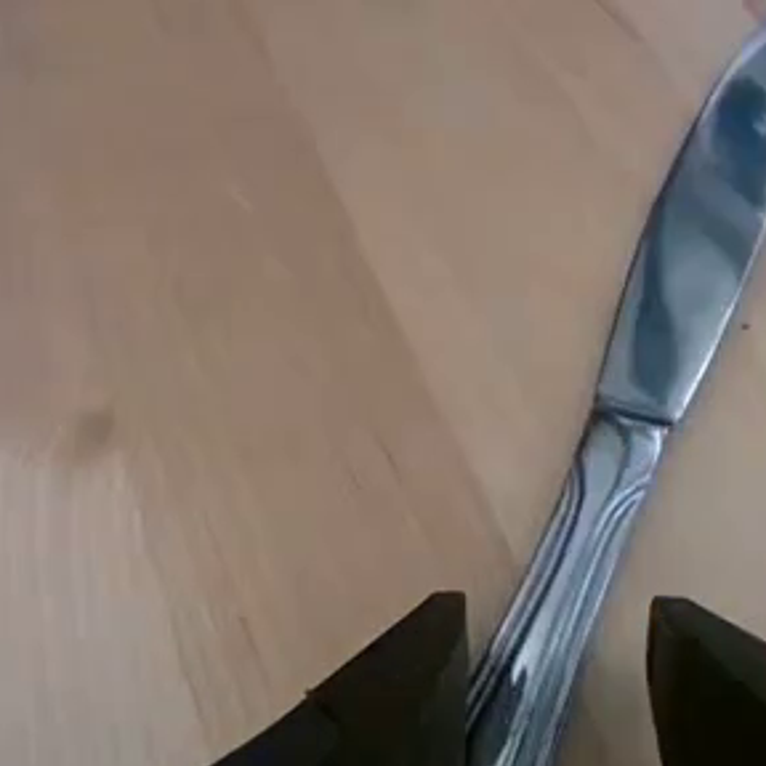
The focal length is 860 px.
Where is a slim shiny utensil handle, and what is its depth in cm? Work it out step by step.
Position in the image: (530, 666)
Edges: (480, 664), (571, 695)
Span in the image = sqrt((571 - 480)^2 + (695 - 664)^2) = 96 px
Physical span: about 1.2 cm
Depth = focal length * physical span / span in the image = 860 * 1.2 / 96 = 10.8 cm
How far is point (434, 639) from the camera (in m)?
0.090
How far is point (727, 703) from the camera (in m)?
0.077
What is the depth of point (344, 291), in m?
0.140
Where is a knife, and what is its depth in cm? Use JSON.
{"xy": [714, 211], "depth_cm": 14.3}
